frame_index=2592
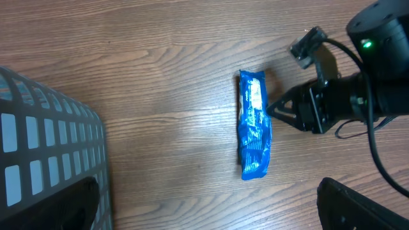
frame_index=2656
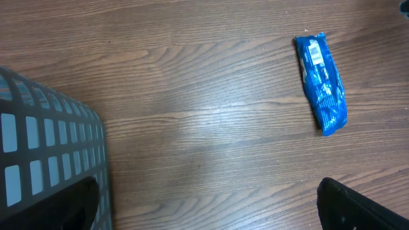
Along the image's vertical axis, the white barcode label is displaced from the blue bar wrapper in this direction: up.
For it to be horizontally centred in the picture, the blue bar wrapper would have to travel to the left.
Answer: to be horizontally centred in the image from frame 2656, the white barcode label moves left.
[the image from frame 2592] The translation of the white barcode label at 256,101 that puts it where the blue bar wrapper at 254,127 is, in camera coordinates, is 0 centimeters left, 4 centimeters down and 1 centimeter back.
